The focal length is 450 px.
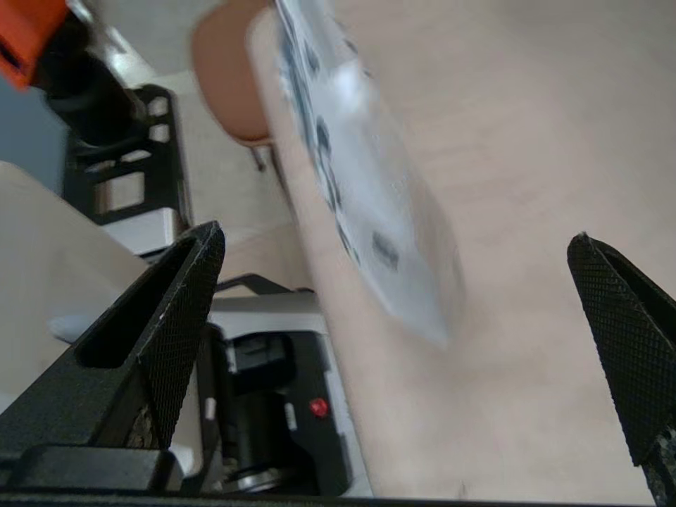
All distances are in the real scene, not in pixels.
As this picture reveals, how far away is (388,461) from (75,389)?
181 millimetres

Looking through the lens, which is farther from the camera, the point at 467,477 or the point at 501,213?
the point at 501,213

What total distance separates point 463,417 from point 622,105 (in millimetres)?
214

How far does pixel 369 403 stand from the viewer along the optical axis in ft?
0.77

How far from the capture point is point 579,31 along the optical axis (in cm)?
30.5

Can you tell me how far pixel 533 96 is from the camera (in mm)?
290

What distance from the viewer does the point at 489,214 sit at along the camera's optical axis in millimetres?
260

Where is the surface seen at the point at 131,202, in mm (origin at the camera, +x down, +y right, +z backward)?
(-61, -246, -552)

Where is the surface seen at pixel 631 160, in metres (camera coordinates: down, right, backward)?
(-0.054, 0.170, -0.253)

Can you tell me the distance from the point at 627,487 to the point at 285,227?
3.755ft

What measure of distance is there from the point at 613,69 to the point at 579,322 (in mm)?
177

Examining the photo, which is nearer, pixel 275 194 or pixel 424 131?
pixel 424 131

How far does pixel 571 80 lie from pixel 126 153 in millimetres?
519

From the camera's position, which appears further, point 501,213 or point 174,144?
point 174,144

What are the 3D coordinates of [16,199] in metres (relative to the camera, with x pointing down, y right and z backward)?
(-0.032, -0.189, -0.274)

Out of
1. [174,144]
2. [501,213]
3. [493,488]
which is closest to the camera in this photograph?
[493,488]

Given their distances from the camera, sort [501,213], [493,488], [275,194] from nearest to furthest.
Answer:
1. [493,488]
2. [501,213]
3. [275,194]

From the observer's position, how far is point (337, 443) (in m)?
0.72

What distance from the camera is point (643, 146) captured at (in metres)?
0.26

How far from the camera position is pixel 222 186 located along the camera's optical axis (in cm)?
142.6

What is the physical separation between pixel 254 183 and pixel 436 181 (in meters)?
1.16

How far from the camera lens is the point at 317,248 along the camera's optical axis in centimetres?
28.7

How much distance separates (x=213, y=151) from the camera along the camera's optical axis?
59.39 inches
